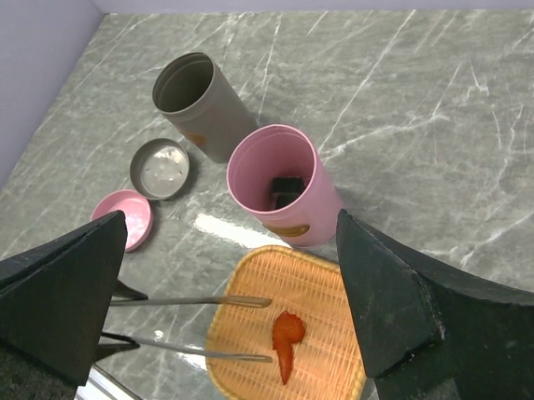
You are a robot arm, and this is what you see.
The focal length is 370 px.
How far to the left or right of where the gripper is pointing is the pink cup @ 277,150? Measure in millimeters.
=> 48 to the right
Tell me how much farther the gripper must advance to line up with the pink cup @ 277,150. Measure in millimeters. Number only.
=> 240
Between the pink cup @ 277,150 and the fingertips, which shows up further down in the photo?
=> the fingertips
